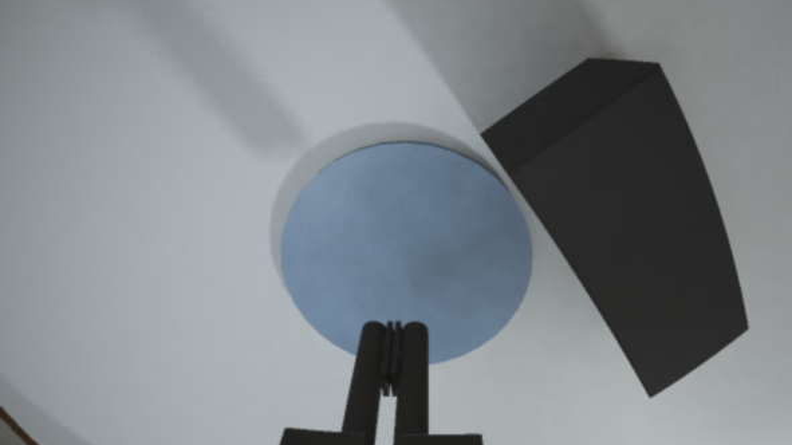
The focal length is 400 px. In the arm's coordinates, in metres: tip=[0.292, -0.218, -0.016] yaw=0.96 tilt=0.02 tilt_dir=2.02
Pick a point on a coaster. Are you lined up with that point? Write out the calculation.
Coaster: pixel (406, 247)
Going straight down, the gripper lands at: (400, 280)
Error right in the picture ≈ 0.003 m
Error up in the picture ≈ 0.013 m
Picture right, in the arm's axes = (cos(yaw), sin(yaw)) = (cos(0.96), sin(0.96)) = (0.574, 0.819)
Picture up, in the arm's axes = (-sin(yaw), cos(yaw)) = (-0.819, 0.574)
Move = error right * picture right + error up * picture up = 0.003 * (0.574, 0.819) + 0.013 * (-0.819, 0.574) = (-0.009, 0.010) m
Target = tip + move = (0.292, -0.218) + (-0.009, 0.010) = (0.283, -0.208) m
Length of the move = sqrt((-0.009)^2 + 0.010^2) = 0.013 m
Lined up (within 0.02 m)? 0.013 < 0.02, so yes
